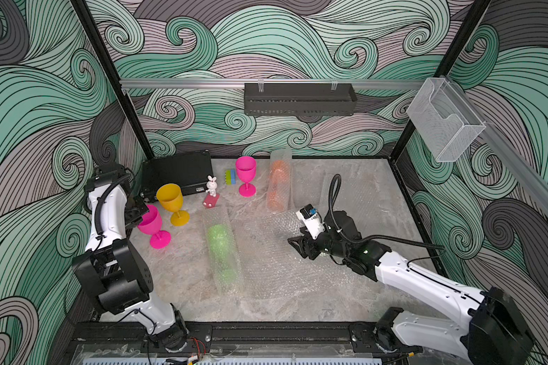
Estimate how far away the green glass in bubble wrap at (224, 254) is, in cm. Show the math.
Actual size ≈ 28.6 cm
Opposite edges: (216, 212), (233, 296)
Size in pixels = √((233 − 216)² + (296 − 212)²) = 86 px
Focal length ≈ 260 px
Depth = focal length × actual size / size in pixels = 260 × 28.6 / 86 = 86.5 cm
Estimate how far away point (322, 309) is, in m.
0.808
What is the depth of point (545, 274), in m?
0.611
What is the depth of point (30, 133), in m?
0.622
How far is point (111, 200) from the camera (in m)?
0.537
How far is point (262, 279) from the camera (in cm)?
85.3
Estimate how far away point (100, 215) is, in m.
0.503
